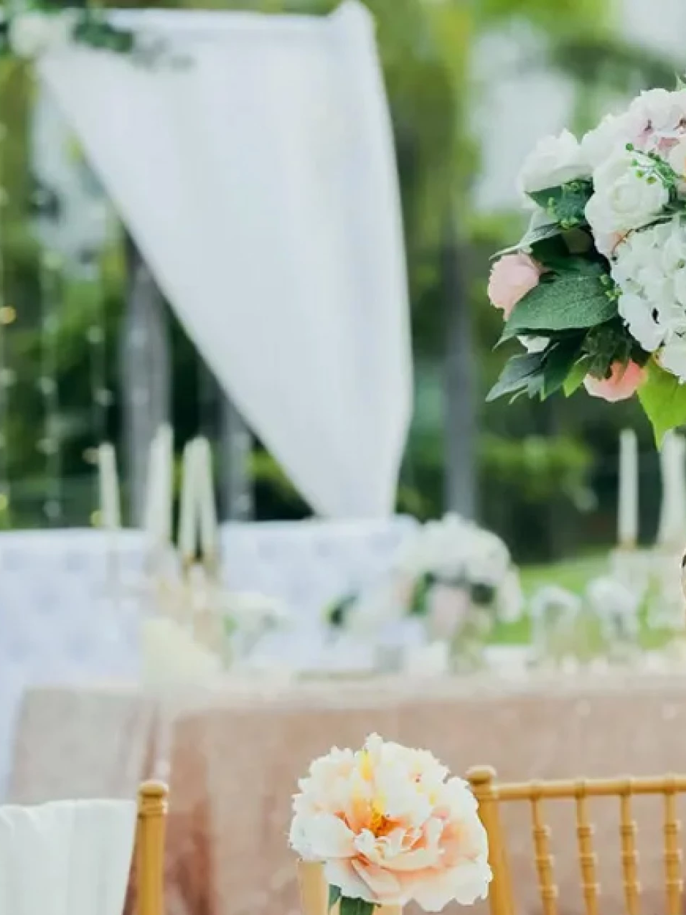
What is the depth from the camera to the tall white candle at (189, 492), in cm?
908.2
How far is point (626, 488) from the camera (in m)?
9.207
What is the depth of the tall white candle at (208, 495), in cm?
906.8
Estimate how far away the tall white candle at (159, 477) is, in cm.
914.4
